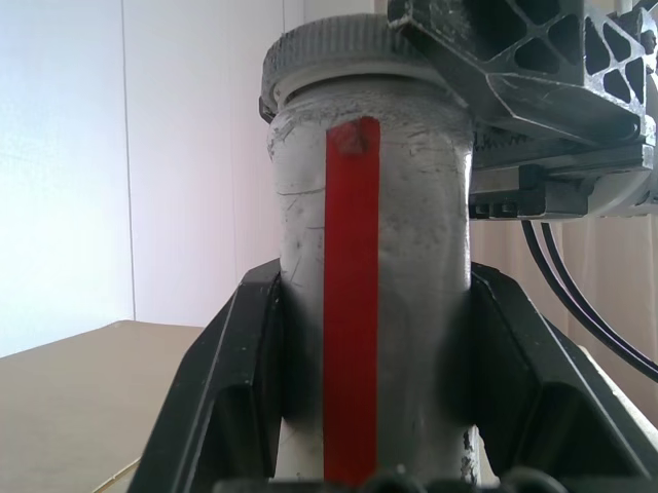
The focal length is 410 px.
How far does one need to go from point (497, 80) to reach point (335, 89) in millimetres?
27

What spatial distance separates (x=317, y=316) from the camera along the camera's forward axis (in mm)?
70

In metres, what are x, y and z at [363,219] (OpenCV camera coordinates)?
(0.006, -0.005, 0.067)

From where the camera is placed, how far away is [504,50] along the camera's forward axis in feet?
0.213

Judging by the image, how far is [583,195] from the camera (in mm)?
107

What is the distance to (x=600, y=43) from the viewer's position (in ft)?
0.242

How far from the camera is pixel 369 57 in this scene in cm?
6.7

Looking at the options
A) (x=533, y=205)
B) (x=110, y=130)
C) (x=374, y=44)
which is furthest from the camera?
(x=110, y=130)

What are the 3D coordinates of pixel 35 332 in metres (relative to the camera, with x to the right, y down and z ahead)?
(-0.480, 0.138, 0.650)

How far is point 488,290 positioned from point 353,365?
0.028 meters

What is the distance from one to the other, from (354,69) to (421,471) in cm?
7.1

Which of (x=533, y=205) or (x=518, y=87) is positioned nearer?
(x=518, y=87)

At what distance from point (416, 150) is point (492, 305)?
30 mm

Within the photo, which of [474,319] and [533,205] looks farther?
[533,205]

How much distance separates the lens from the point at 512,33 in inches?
2.56

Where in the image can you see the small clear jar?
[371, 307]

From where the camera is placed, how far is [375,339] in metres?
0.068

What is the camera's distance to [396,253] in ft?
0.224
